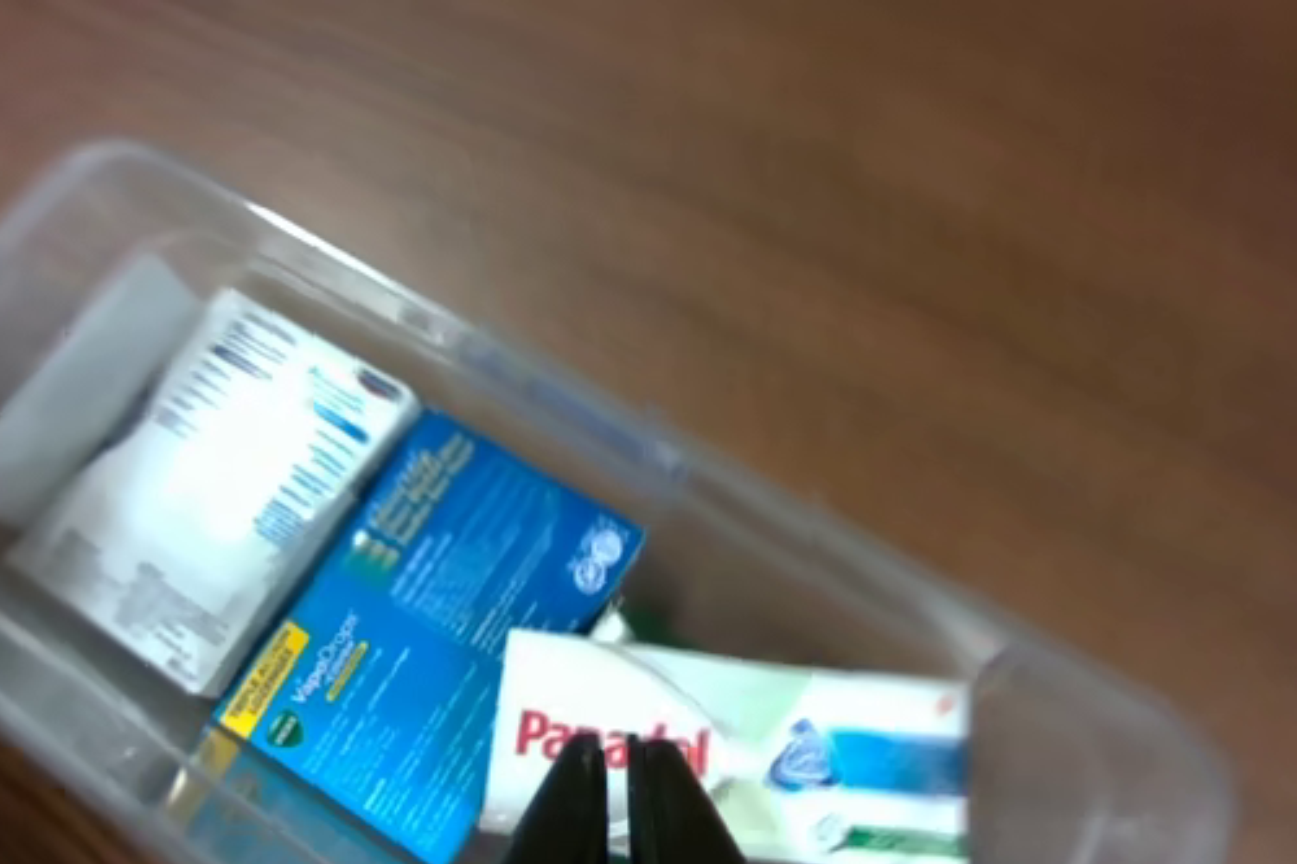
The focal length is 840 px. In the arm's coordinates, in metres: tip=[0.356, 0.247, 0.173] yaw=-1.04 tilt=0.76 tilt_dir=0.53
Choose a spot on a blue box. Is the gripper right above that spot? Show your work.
Blue box: pixel (429, 636)
Spot straight below the gripper: (638, 759)
Error right in the image ≈ -0.061 m
Error up in the image ≈ 0.034 m
Image right, in the arm's axes = (cos(yaw), sin(yaw)) = (cos(-1.04), sin(-1.04)) = (0.506, -0.862)
Image up, in the arm's axes = (-sin(yaw), cos(yaw)) = (0.862, 0.506)
Move = error right × image right + error up × image up = -0.061 × (0.506, -0.862) + 0.034 × (0.862, 0.506) = (-0.002, 0.070) m
Goal = tip + move = (0.356, 0.247) + (-0.002, 0.070) = (0.354, 0.317) m
Distance to move = √((-0.002)² + 0.070²) = 0.070 m
Lined up (within 0.02 m)? 0.070 ≥ 0.02, so no
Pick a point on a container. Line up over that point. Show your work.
Container: pixel (1059, 681)
Spot straight below the gripper: (638, 759)
Error right in the image ≈ 0.137 m
Error up in the image ≈ 0.024 m
Image right, in the arm's axes = (cos(yaw), sin(yaw)) = (cos(-1.04), sin(-1.04)) = (0.506, -0.862)
Image up, in the arm's axes = (-sin(yaw), cos(yaw)) = (0.862, 0.506)
Move = error right × image right + error up × image up = 0.137 × (0.506, -0.862) + 0.024 × (0.862, 0.506) = (0.090, -0.106) m
Goal = tip + move = (0.356, 0.247) + (0.090, -0.106) = (0.446, 0.141) m
Distance to move = √(0.090² + (-0.106)²) = 0.139 m
Lined up before moving (within 0.02 m)? 0.139 ≥ 0.02, so no
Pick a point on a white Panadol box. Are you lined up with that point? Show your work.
White Panadol box: pixel (815, 753)
Spot straight below the gripper: (638, 759)
Error right in the image ≈ 0.044 m
Error up in the image ≈ 0.002 m
Image right, in the arm's axes = (cos(yaw), sin(yaw)) = (cos(-1.04), sin(-1.04)) = (0.506, -0.862)
Image up, in the arm's axes = (-sin(yaw), cos(yaw)) = (0.862, 0.506)
Move = error right × image right + error up × image up = 0.044 × (0.506, -0.862) + 0.002 × (0.862, 0.506) = (0.024, -0.037) m
Goal = tip + move = (0.356, 0.247) + (0.024, -0.037) = (0.380, 0.210) m
Distance to move = √(0.024² + (-0.037)²) = 0.044 m
Lined up (within 0.02 m)? 0.044 ≥ 0.02, so no
